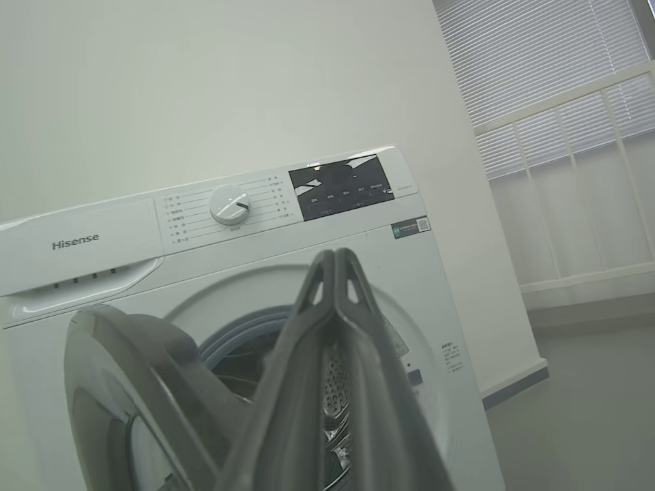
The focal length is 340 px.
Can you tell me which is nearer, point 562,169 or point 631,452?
point 631,452

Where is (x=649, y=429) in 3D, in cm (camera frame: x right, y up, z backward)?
(87.0, -50.1, -81.8)

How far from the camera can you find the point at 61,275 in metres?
0.43

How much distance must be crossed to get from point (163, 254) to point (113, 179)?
66.3cm

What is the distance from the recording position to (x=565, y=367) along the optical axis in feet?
4.15

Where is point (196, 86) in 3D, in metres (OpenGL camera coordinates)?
(-0.400, 0.484, -1.027)

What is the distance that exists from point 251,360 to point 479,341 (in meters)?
0.98

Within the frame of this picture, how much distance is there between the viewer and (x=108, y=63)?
3.215 feet

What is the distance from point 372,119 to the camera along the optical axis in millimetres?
1157

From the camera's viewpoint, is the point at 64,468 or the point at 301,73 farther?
the point at 301,73

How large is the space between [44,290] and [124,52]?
0.88 meters

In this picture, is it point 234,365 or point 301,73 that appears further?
point 301,73

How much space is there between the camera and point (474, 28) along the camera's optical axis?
1828 mm

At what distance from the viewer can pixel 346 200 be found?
517 mm

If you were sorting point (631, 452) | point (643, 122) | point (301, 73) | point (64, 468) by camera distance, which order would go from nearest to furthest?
1. point (64, 468)
2. point (631, 452)
3. point (301, 73)
4. point (643, 122)

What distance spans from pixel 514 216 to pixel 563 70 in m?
0.82

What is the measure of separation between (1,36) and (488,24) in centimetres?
214.1

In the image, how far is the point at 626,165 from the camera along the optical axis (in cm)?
149.9

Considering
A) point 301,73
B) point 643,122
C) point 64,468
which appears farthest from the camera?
point 643,122

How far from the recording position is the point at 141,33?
1.00 m

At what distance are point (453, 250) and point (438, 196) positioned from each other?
206 millimetres

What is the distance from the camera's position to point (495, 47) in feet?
5.88

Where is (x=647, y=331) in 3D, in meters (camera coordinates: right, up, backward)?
(1.348, -0.365, -1.290)
